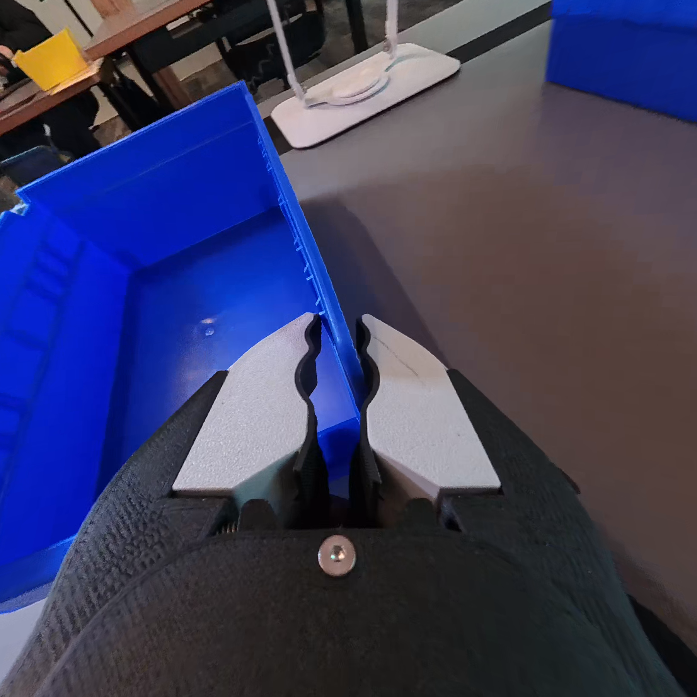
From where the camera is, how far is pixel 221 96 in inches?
9.41

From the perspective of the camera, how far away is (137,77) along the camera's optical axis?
2.098 metres

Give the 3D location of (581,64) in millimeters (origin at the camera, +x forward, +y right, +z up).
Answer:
(269, 201, 246)

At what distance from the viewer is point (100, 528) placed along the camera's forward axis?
56mm

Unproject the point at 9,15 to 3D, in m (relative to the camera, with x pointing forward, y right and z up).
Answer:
(1.379, -1.597, 1.573)

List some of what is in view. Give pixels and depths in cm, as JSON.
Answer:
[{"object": "grey table", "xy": [531, 291], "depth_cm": 19.9}]

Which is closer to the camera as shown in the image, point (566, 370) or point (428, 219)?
point (566, 370)

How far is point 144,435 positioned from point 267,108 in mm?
499

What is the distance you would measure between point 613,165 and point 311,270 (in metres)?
0.255

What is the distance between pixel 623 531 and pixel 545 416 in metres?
0.052

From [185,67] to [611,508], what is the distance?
480.9 cm

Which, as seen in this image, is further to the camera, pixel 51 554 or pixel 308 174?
pixel 308 174

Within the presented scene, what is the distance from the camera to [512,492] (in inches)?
2.51

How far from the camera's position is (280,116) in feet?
1.410

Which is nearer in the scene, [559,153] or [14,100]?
[559,153]

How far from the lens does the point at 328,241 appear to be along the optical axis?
274 millimetres

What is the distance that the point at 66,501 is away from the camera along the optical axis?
18.7 centimetres

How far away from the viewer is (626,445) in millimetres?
148
